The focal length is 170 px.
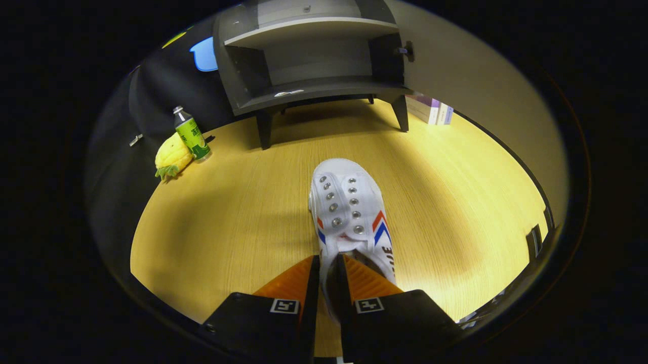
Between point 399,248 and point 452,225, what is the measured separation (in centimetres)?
8.0

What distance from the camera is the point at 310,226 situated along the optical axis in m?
0.180

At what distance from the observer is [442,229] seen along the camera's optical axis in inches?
6.15

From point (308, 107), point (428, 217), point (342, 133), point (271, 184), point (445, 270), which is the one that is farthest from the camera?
point (308, 107)

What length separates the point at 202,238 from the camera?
0.175 m

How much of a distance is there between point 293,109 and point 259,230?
0.409m

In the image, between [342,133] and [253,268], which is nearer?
[253,268]

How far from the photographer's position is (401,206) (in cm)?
18.5

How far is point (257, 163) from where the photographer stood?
0.269 metres

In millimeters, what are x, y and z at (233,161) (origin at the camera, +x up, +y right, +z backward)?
(63, -188, -286)

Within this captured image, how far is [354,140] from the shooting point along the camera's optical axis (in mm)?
283

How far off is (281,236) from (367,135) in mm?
248

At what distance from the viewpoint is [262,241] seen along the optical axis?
6.72 inches

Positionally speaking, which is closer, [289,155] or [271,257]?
[271,257]

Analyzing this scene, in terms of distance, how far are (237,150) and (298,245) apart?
272 mm

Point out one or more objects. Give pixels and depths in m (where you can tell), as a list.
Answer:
- pale shelf (309, 30)
- wooden worktop (212, 228): 0.186 m
- shoe cabinet (309, 55)
- white shoe (349, 212)
- yellow pineapple toy (172, 157)
- green bottle (191, 134)

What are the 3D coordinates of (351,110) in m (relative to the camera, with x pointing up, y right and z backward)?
(0.229, 0.060, -0.379)

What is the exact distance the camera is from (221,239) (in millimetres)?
174
